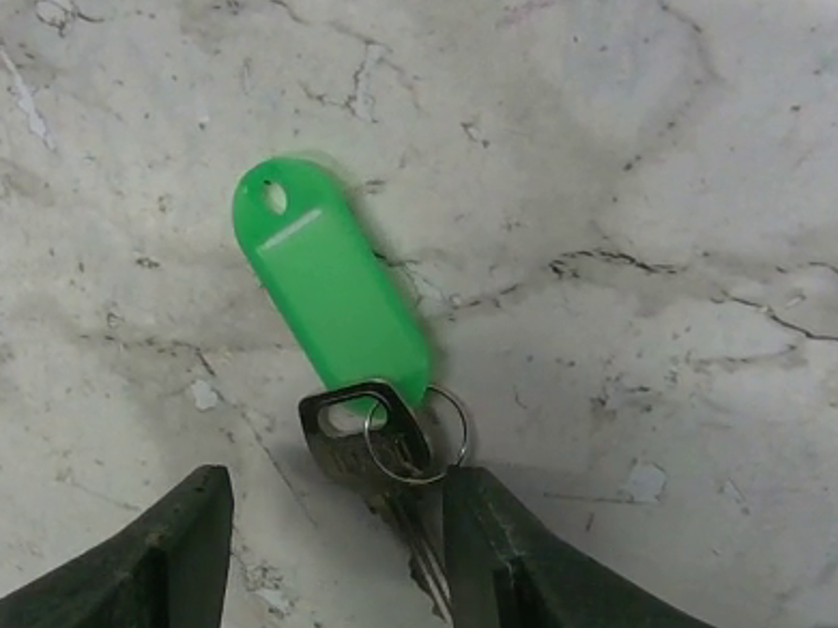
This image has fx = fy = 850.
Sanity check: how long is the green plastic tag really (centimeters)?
4.0
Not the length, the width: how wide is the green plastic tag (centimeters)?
1.9
